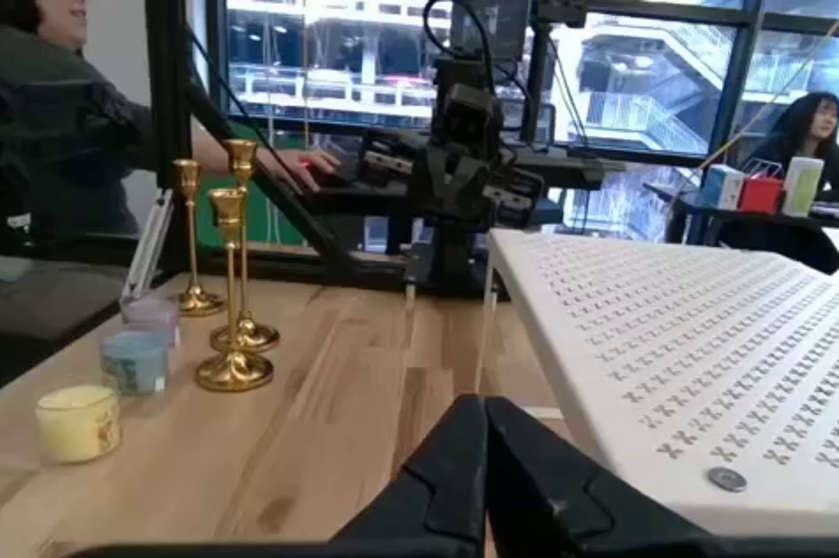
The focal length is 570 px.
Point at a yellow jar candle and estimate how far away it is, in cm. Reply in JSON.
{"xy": [78, 412], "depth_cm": 36.3}
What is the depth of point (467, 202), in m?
0.556
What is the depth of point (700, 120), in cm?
364.1
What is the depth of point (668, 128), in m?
3.678
